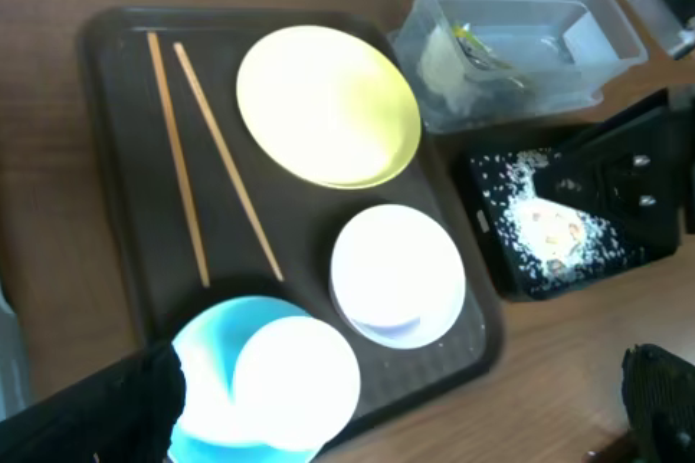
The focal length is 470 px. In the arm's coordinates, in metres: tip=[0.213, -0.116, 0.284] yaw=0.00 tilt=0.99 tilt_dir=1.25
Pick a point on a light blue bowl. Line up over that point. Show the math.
Light blue bowl: at (216, 334)
Going straight down, the gripper lands at: (240, 412)
Gap right in the image ~ -0.016 m
Gap up in the image ~ 0.051 m
Image right, in the arm's axes = (cos(yaw), sin(yaw)) = (cos(0.00), sin(0.00)) = (1.000, 0.000)
Image up, in the arm's axes = (-sin(yaw), cos(yaw)) = (0.000, 1.000)
Move = gap right * image right + gap up * image up = -0.016 * (1.000, 0.000) + 0.051 * (0.000, 1.000) = (-0.016, 0.051) m
Goal = tip + move = (0.213, -0.116) + (-0.016, 0.051) = (0.197, -0.065) m
Length of the move = sqrt((-0.016)**2 + 0.051**2) = 0.053 m
Lined up before the move (within 0.02 m)? 0.053 >= 0.02, so no
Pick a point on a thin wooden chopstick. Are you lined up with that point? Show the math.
Thin wooden chopstick: at (177, 46)
Going straight down, the gripper lands at: (240, 412)
Gap right in the image ~ -0.092 m
Gap up in the image ~ 0.308 m
Image right, in the arm's axes = (cos(yaw), sin(yaw)) = (cos(0.00), sin(0.00)) = (1.000, 0.000)
Image up, in the arm's axes = (-sin(yaw), cos(yaw)) = (0.000, 1.000)
Move = gap right * image right + gap up * image up = -0.092 * (1.000, 0.000) + 0.308 * (0.000, 1.000) = (-0.092, 0.308) m
Goal = tip + move = (0.213, -0.116) + (-0.092, 0.308) = (0.121, 0.192) m
Length of the move = sqrt((-0.092)**2 + 0.308**2) = 0.321 m
Lined up (within 0.02 m)? 0.321 >= 0.02, so no
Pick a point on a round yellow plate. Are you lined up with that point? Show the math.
Round yellow plate: at (325, 95)
Going straight down, the gripper lands at: (240, 412)
Gap right in the image ~ 0.050 m
Gap up in the image ~ 0.299 m
Image right, in the arm's axes = (cos(yaw), sin(yaw)) = (cos(0.00), sin(0.00)) = (1.000, 0.000)
Image up, in the arm's axes = (-sin(yaw), cos(yaw)) = (0.000, 1.000)
Move = gap right * image right + gap up * image up = 0.050 * (1.000, 0.000) + 0.299 * (0.000, 1.000) = (0.050, 0.299) m
Goal = tip + move = (0.213, -0.116) + (0.050, 0.299) = (0.263, 0.183) m
Length of the move = sqrt(0.050**2 + 0.299**2) = 0.303 m
Lined up (within 0.02 m)? 0.303 >= 0.02, so no
